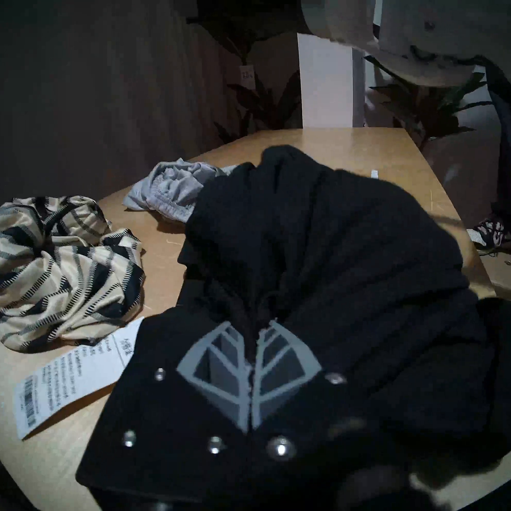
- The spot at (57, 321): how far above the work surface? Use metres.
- 0.016 m.
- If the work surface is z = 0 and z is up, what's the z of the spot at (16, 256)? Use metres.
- 0.058 m.
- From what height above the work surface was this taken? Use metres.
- 0.136 m.
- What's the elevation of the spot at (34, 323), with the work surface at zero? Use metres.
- 0.019 m.
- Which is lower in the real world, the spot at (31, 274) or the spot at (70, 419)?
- The spot at (70, 419).
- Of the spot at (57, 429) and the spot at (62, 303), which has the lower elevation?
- The spot at (57, 429).
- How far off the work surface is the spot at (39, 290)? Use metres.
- 0.030 m.
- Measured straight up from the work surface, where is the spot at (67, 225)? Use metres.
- 0.045 m.
